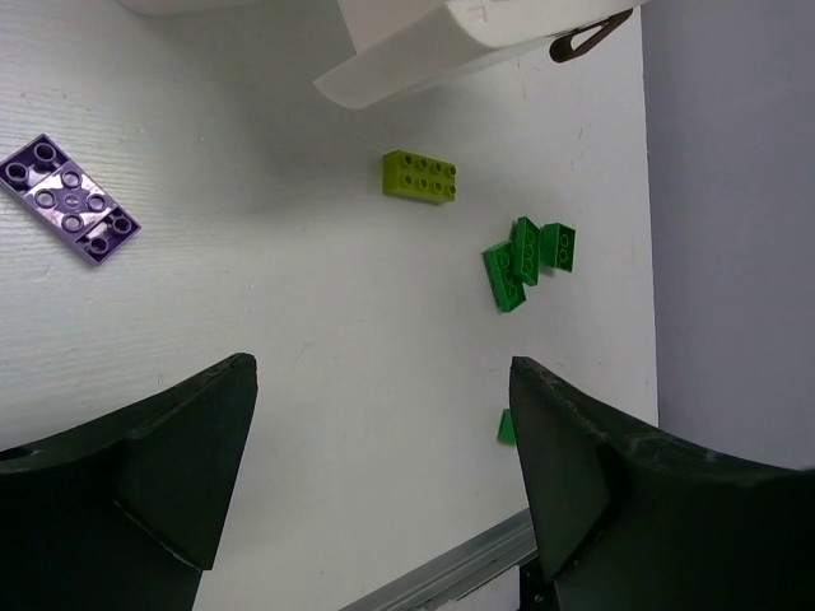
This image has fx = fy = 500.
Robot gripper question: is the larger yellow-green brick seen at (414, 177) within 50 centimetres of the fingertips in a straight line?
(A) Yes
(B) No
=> A
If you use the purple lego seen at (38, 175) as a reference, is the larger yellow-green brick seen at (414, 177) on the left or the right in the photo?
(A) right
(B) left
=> A
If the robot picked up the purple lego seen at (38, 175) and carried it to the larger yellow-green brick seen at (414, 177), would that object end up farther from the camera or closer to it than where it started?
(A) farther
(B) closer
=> A
